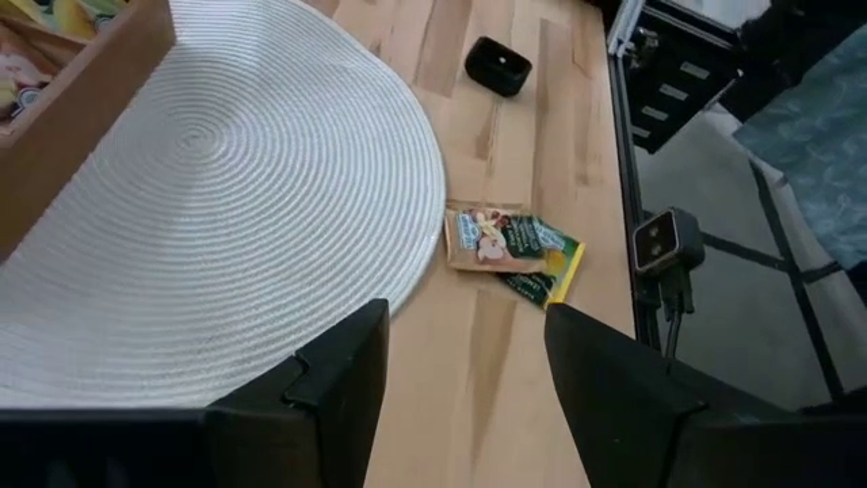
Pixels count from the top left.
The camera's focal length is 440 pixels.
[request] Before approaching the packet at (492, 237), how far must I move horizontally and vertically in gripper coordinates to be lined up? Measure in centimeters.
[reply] Right by 3.1 cm, down by 5.1 cm.
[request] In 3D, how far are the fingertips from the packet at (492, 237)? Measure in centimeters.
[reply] Approximately 22.5 cm.
